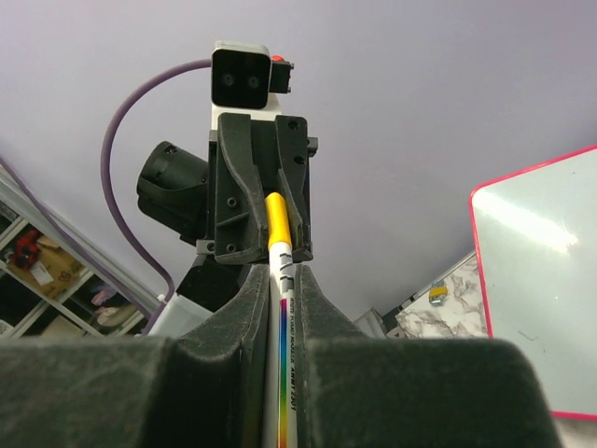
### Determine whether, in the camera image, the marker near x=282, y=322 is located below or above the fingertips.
The marker near x=282, y=322 appears below the fingertips in the camera image.

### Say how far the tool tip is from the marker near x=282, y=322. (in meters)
The gap is 0.035 meters.

